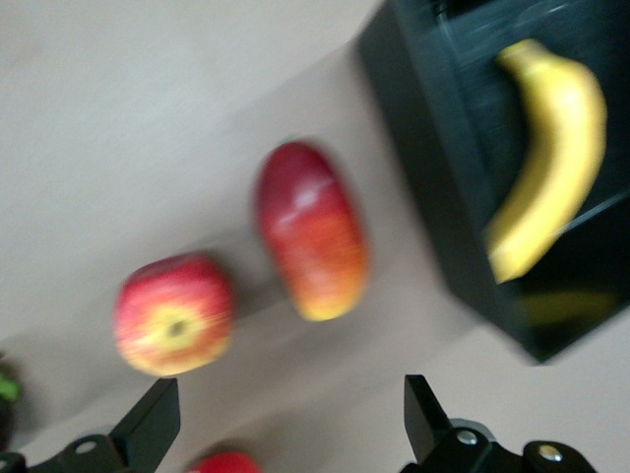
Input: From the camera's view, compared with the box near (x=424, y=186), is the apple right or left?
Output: Left
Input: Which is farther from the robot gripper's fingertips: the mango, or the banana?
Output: The banana
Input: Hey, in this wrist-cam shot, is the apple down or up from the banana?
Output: Down
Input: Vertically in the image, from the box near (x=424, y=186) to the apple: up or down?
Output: Down
